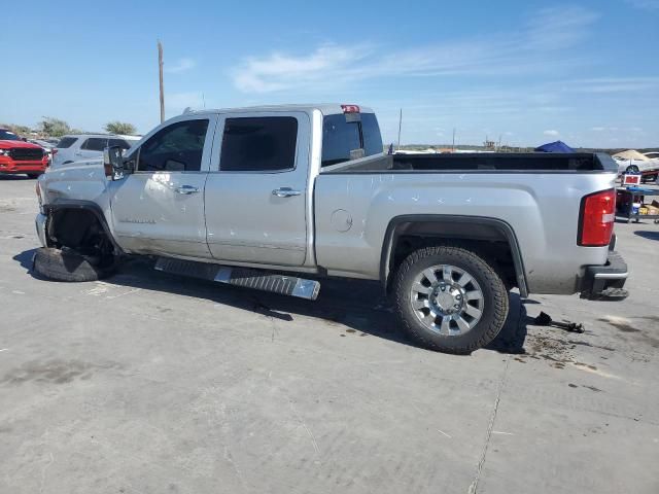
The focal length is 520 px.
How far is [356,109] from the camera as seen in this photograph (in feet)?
18.2

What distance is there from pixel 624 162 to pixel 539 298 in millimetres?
28760

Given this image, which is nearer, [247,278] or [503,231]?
[503,231]

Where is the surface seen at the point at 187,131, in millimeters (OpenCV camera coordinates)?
(-1432, -1172, 5297)

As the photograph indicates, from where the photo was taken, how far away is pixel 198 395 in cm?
353

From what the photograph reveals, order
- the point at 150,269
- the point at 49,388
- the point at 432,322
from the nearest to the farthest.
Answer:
the point at 49,388
the point at 432,322
the point at 150,269

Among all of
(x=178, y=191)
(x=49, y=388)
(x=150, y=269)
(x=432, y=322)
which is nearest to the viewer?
(x=49, y=388)

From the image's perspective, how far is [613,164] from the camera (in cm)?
424

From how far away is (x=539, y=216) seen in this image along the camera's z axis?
384cm

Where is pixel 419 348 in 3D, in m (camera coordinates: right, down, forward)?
(0.76, 0.86, 4.43)

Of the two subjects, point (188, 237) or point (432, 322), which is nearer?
point (432, 322)

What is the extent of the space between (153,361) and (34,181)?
721 inches

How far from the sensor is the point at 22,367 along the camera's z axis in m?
3.87

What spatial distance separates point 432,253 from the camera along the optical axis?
14.0 ft

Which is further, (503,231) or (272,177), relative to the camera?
(272,177)

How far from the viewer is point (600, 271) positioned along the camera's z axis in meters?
3.80

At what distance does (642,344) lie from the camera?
15.4 feet

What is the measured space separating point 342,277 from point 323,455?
6.97ft

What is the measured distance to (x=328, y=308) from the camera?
17.9ft

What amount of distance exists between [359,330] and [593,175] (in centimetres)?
233

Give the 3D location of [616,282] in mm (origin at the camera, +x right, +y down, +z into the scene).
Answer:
(2113, 262, 3859)

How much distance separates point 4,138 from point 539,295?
19.9 metres

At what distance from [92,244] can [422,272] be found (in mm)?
4303
